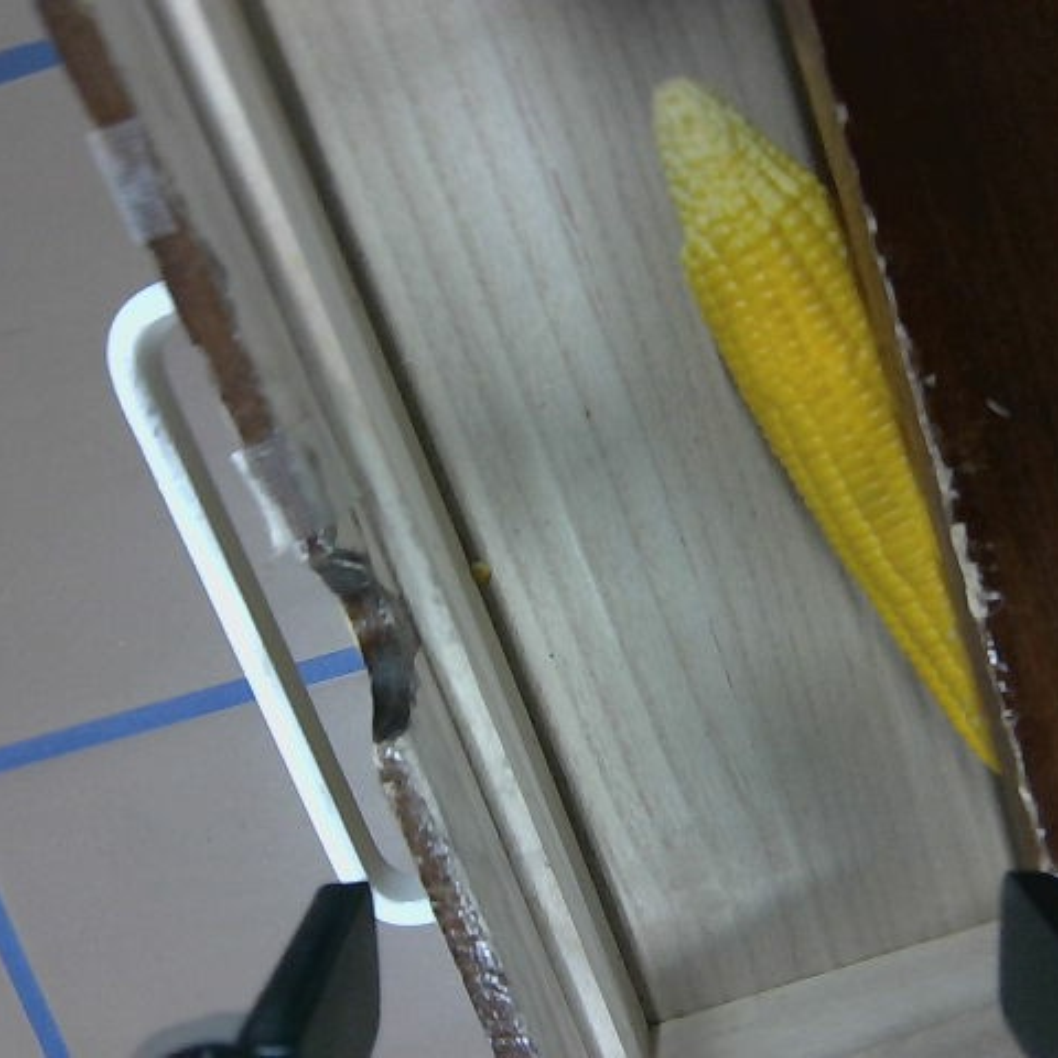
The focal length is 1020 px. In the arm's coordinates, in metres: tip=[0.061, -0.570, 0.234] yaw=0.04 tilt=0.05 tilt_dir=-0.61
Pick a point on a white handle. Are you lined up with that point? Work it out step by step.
White handle: at (146, 318)
Spot straight below the gripper: (632, 683)
Offset right in the picture ≈ -0.107 m
Offset up in the picture ≈ 0.096 m
Picture right, in the arm's axes = (cos(yaw), sin(yaw)) = (cos(0.04), sin(0.04)) = (0.999, 0.040)
Picture up, in the arm's axes = (-sin(yaw), cos(yaw)) = (-0.040, 0.999)
Move = offset right · picture right + offset up · picture up = -0.107 · (0.999, 0.040) + 0.096 · (-0.040, 0.999) = (-0.111, 0.092) m
Goal = tip + move = (0.061, -0.570) + (-0.111, 0.092) = (-0.050, -0.478) m
Length of the move = √((-0.111)² + 0.092²) = 0.144 m
Lined up (within 0.02 m)? 0.144 ≥ 0.02, so no
